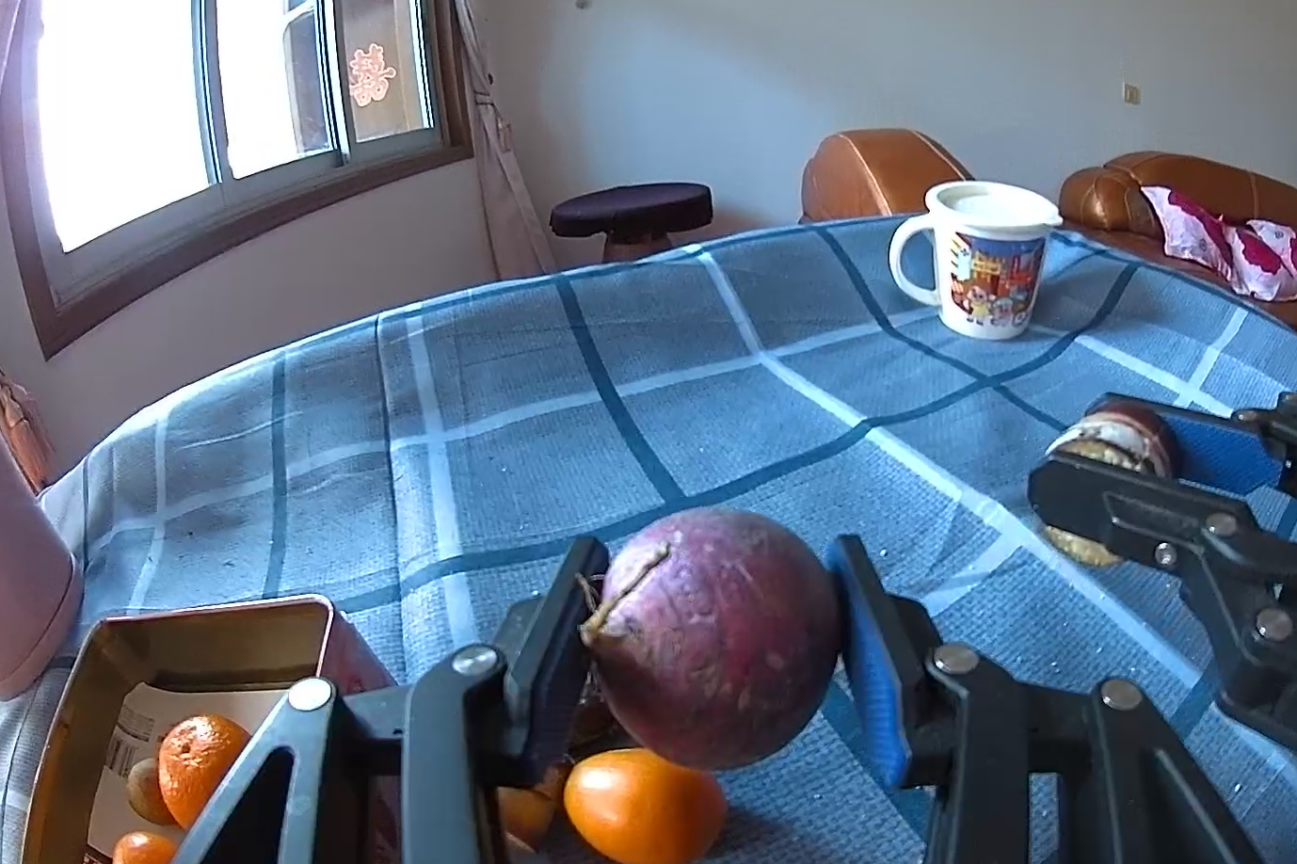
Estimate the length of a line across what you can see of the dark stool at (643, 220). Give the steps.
Physical size ≈ 56.6 cm
Edges: (553, 232), (711, 212)
Apparent size = sqrt((711 - 553)^2 + (232 - 212)^2) = 159 px
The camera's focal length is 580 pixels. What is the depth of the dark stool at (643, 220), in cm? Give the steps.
Distance = focal length * physical size / apparent size = 580 * 56.6 / 159 = 206.5 cm
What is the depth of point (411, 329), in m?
0.329
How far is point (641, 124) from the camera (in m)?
2.215
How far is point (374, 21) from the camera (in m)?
1.420
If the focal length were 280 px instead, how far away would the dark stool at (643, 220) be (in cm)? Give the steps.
Distance = focal length * physical size / apparent size = 280 * 56.6 / 159 = 99.7 cm
